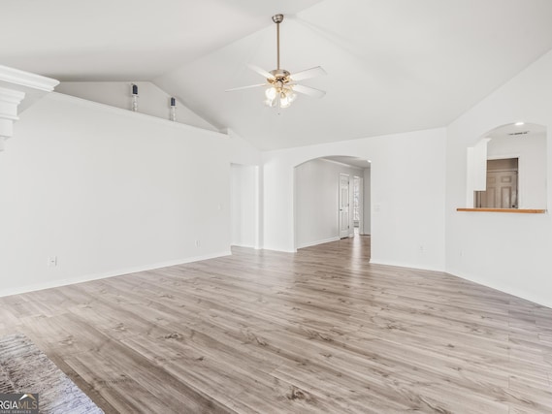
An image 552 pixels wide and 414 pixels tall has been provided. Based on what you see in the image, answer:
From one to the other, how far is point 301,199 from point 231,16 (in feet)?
16.3

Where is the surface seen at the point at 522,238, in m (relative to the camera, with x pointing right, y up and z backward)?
(2.95, -0.38, -3.54)

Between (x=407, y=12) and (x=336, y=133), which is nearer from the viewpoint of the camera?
(x=407, y=12)

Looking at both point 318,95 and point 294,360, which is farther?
point 318,95

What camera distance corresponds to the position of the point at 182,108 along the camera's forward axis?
6.21 metres

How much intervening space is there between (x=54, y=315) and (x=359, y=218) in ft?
30.2

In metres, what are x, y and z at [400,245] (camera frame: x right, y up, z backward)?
(2.27, -0.71, -5.47)

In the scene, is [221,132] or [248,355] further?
[221,132]

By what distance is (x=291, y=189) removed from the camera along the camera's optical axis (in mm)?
7057

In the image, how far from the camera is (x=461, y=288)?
3968 mm

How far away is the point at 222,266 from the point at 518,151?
20.6 ft

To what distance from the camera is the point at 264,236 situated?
7563 mm

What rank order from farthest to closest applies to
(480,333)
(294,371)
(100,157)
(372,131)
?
(372,131) > (100,157) > (480,333) > (294,371)

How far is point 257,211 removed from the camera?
7.57m

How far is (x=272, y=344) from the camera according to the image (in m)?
2.46

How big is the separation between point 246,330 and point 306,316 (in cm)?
64

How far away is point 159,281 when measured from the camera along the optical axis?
448cm

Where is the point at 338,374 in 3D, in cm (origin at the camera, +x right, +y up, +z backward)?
(41, -111, -201)

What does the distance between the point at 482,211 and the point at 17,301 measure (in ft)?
19.5

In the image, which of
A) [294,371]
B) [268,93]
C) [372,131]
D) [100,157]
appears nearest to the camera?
[294,371]

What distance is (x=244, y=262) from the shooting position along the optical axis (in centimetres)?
587

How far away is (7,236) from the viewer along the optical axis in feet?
12.7

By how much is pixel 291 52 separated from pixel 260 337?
11.5 feet
